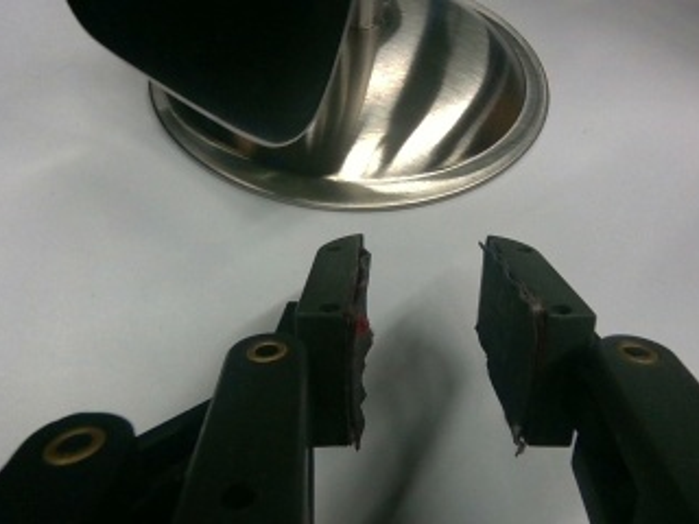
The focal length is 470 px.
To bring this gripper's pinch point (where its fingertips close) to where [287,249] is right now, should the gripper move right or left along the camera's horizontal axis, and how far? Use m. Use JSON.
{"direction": "left", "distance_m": 0.035}

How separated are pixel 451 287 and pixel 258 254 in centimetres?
5.5

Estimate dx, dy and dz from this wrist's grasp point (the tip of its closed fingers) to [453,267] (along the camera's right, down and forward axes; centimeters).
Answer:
(1.2, -0.5, 2.4)

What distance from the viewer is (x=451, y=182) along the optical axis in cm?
15.1

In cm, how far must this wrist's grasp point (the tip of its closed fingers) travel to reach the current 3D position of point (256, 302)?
4.5

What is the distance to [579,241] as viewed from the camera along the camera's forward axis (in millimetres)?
142

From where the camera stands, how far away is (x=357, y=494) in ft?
0.33

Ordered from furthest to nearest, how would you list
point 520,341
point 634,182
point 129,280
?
1. point 634,182
2. point 129,280
3. point 520,341

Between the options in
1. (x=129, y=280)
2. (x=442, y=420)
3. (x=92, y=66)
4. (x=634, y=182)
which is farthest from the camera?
(x=92, y=66)

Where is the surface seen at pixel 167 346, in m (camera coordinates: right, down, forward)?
(-0.045, 0.021, 0.120)

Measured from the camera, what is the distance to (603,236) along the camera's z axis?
0.14 meters

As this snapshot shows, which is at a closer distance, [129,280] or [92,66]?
[129,280]

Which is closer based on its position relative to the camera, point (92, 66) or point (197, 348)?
point (197, 348)

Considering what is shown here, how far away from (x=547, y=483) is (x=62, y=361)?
0.12 metres

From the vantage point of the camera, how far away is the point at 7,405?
11.1 centimetres

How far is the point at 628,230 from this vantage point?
14.4cm

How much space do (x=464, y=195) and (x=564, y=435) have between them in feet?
0.32

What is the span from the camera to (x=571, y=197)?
0.15 meters

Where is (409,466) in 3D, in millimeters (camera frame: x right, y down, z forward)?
(13, 45, 104)

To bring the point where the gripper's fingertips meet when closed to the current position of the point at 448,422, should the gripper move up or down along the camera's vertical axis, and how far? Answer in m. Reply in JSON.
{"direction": "down", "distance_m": 0.031}

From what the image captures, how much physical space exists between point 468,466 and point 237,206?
9.7 centimetres

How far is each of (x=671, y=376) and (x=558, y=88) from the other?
163 mm

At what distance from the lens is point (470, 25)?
0.606 feet

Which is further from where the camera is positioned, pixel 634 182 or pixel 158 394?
pixel 634 182

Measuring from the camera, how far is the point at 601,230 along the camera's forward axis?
5.68 inches

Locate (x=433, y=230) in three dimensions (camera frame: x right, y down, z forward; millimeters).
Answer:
(26, -10, 143)

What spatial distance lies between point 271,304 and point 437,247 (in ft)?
0.17
